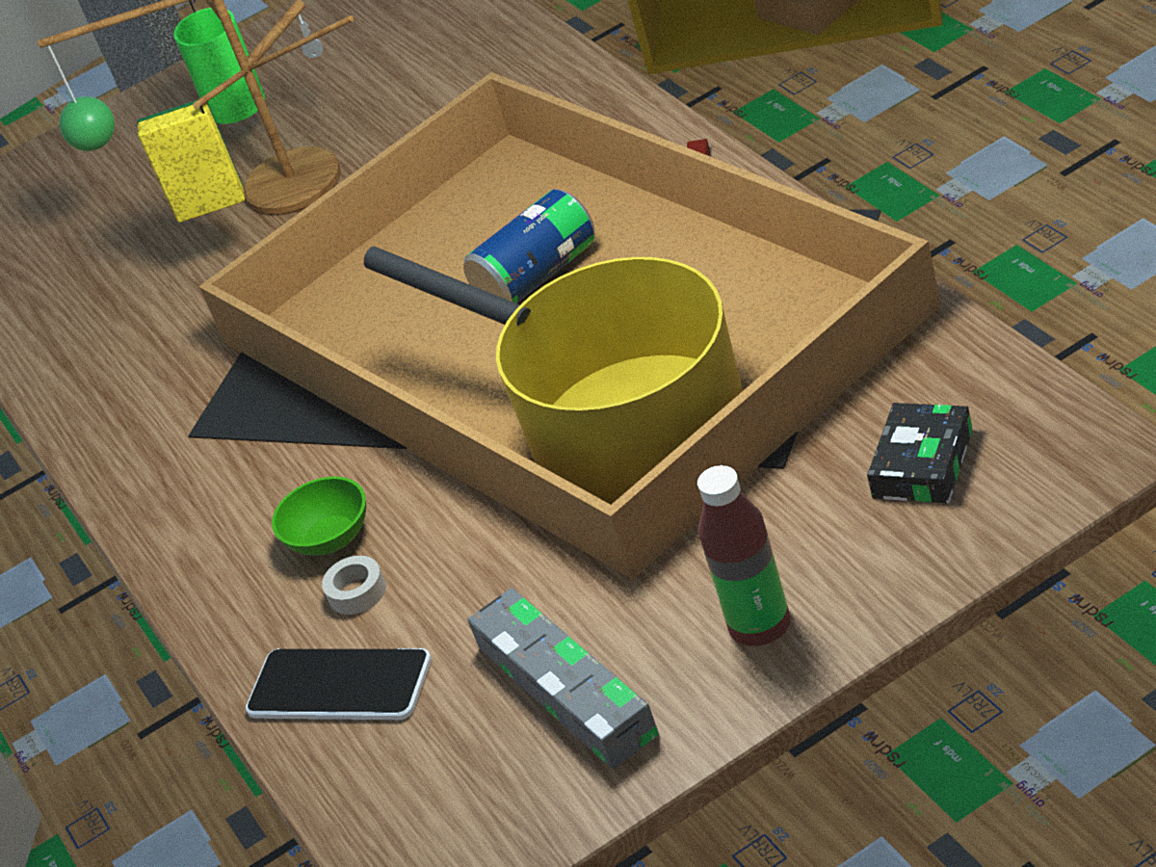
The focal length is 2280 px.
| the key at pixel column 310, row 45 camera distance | 2.43 meters |
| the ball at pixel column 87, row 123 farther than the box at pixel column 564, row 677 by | 0.58 meters |
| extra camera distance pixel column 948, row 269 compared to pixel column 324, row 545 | 1.48 meters |
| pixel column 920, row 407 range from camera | 1.92 meters |
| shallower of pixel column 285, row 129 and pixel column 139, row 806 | pixel column 285, row 129 |
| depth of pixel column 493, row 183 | 2.37 meters |
